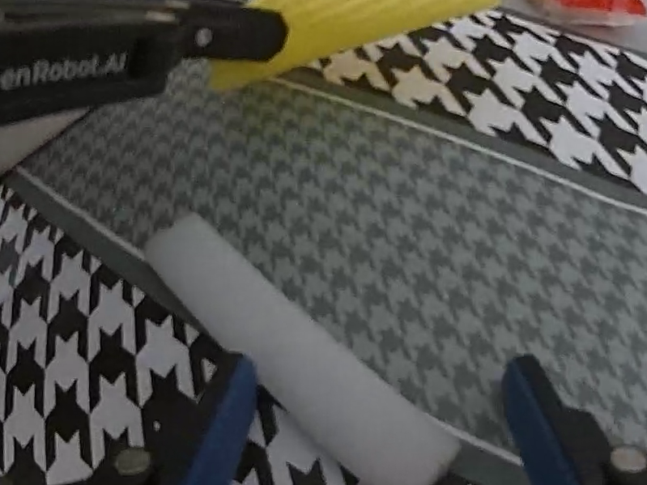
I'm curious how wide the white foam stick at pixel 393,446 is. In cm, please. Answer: About 2.1 centimetres
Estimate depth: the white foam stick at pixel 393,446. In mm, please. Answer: About 107 millimetres
